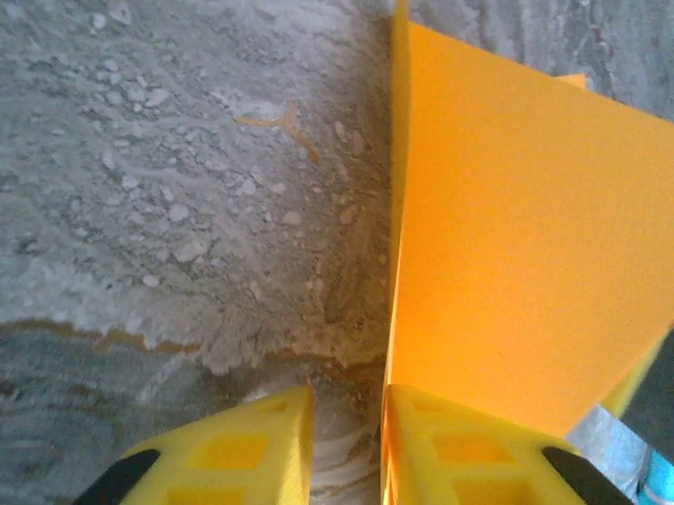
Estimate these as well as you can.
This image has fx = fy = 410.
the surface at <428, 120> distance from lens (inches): 3.9
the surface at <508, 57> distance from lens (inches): 4.9
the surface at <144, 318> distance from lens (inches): 3.0
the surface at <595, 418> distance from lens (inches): 11.6
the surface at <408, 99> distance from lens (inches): 3.9
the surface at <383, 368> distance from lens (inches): 4.9
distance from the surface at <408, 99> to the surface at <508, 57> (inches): 1.9
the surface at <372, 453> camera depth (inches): 5.2
